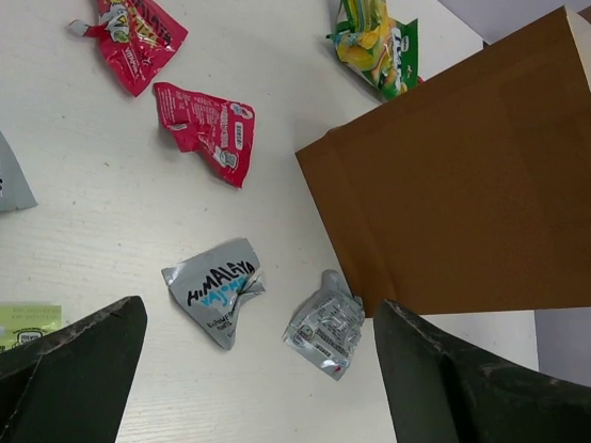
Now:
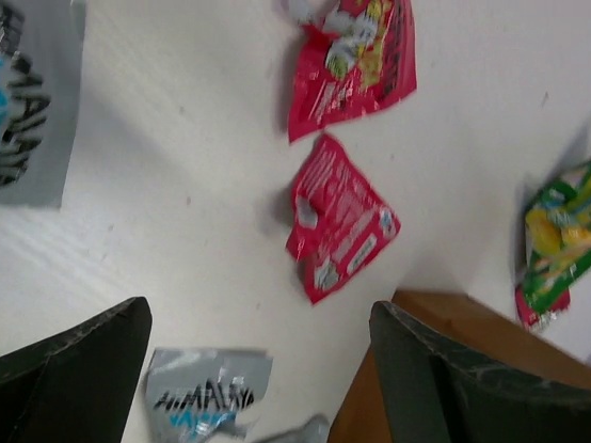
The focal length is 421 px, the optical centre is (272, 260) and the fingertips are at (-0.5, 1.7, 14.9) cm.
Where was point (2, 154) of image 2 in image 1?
out of view
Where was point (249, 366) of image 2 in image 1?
[232, 250]
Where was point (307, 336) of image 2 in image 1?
[259, 214]
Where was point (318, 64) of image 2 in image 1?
[112, 44]
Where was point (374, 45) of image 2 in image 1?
[135, 20]
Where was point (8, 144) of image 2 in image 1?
out of view
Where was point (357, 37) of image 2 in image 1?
[117, 16]
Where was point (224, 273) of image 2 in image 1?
[165, 198]
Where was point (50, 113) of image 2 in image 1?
out of view
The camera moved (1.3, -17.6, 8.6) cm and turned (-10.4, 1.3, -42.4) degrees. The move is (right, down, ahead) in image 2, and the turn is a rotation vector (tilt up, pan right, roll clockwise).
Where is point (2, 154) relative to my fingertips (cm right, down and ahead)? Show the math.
Same point in image 1: out of view, so can't triangulate
Depth by eye ≈ 15.9 cm
Right of the camera ≈ -10.4 cm
Down from the camera ≈ -4.1 cm
From the fingertips = (right, down, depth) − fingertips = (-10.4, -4.1, 15.9) − (-0.5, 1.7, 14.9) = (-9.9, -5.8, 1.0) cm
Between the fingers? no
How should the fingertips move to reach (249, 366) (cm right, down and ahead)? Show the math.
Same point in image 1: (232, 250)
Lens distortion: small
With the camera's turn undone = (232, 250) rotated by (10.4, -1.3, 42.4) degrees = (267, 150)
Parallax in y = 150 − 366 = -216 px
Pixels from centre = 150 − 260 = -110 px
Depth = (focal length × move down − pixels from centre × move ahead) / parallax = (421 × (-17.6) − (-110) × 8.6) / (-216) = (-7409.6 − (-946)) / (-216) = -6463.6 / (-216) = 29.9 cm
Right of the camera = (x − centre x) × depth / focal length = (249 − 272) × 29.9 / 421 = -1.6 cm
Down from the camera = (y − centre y) × depth / focal length = (366 − 260) × 29.9 / 421 = 7.5 cm
From the fingertips = (right, down, depth) − fingertips = (-1.6, 7.5, 29.9) − (-0.5, 1.7, 14.9) = (-1.1, 5.8, 15.0) cm
Between the fingers? no
